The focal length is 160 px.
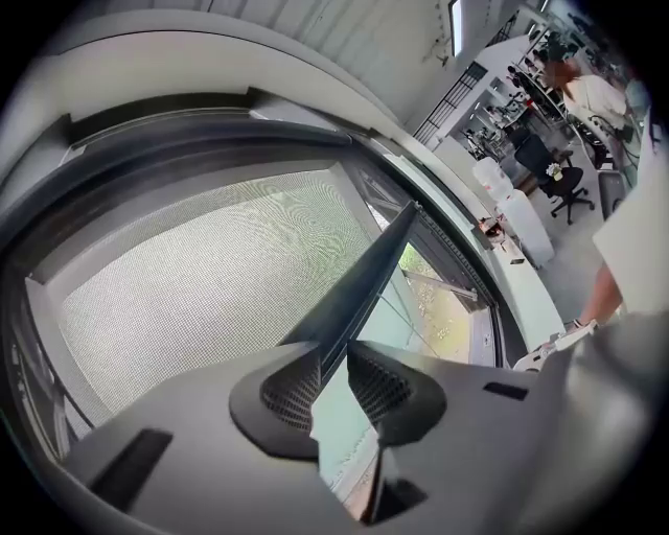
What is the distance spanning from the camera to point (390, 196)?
0.475 meters

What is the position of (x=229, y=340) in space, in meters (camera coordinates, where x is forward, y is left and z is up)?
(0.216, 0.167, -0.121)

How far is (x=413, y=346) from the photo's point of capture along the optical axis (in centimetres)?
55.5

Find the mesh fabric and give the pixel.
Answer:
[210, 273]

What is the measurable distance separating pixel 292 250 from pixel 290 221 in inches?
2.93

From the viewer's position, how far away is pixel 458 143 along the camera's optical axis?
1.698m

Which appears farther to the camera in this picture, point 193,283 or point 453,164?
point 453,164

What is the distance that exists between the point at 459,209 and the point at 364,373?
2241 mm

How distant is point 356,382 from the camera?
0.288 feet

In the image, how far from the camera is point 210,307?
8.33 inches

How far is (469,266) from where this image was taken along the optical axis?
1.359ft

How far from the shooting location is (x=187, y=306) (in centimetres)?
18.8

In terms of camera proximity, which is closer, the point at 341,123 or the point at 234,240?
the point at 234,240

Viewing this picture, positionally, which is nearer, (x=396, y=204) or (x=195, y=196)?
(x=195, y=196)

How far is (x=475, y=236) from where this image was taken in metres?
1.568

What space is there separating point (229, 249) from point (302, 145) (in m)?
0.290

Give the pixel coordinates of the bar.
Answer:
(366, 273)

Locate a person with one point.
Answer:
(585, 95)

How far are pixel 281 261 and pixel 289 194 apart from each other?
0.599 feet

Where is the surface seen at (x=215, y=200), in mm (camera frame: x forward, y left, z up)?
(252, 225, 128)
